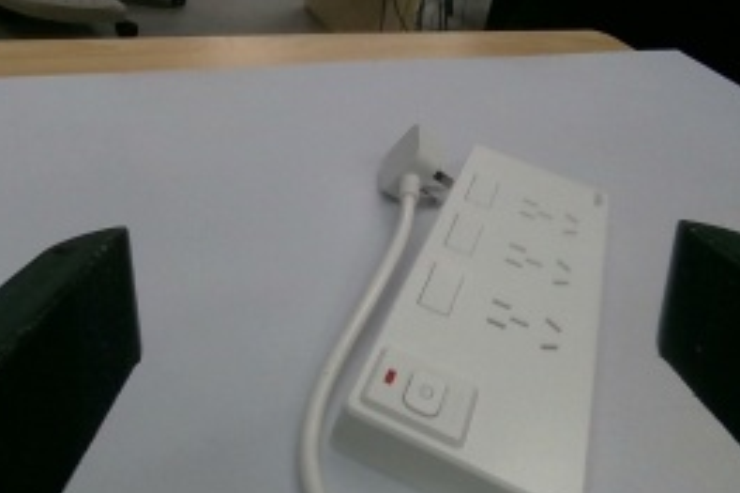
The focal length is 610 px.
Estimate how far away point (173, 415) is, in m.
0.223
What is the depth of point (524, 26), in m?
1.610
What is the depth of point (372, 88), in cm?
46.2
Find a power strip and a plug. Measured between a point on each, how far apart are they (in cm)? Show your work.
Power strip: at (465, 415), depth ≈ 21.5 cm
Plug: at (415, 153), depth ≈ 33.4 cm
Offset in the image plane ≈ 10.5 cm
Depth offset = 33.4 - 21.5 = 11.9 cm
Straight-line distance = √(offset in the image plane² + depth offset²) = √(10.5² + 11.9²) = 15.9 cm
